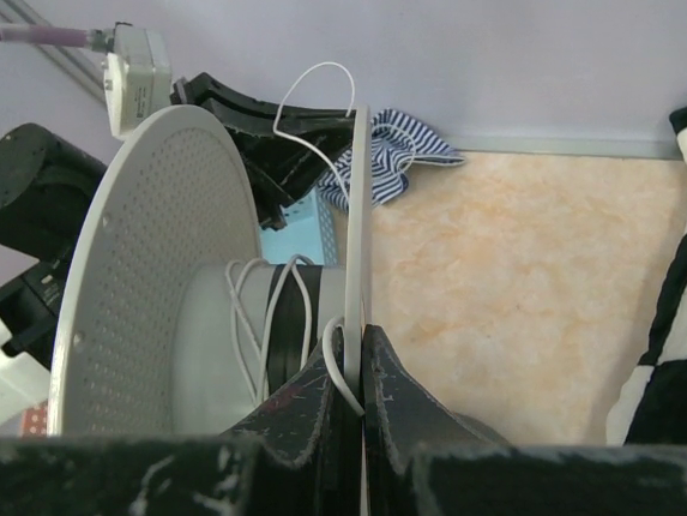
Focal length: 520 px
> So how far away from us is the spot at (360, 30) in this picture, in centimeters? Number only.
61
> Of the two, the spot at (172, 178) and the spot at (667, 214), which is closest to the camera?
spot at (172, 178)
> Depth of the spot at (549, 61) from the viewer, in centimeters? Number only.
56
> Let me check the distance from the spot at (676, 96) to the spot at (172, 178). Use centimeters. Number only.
59
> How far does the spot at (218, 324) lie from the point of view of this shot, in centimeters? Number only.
16
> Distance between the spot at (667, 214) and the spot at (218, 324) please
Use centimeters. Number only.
56
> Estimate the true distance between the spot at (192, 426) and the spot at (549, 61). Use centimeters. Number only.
56
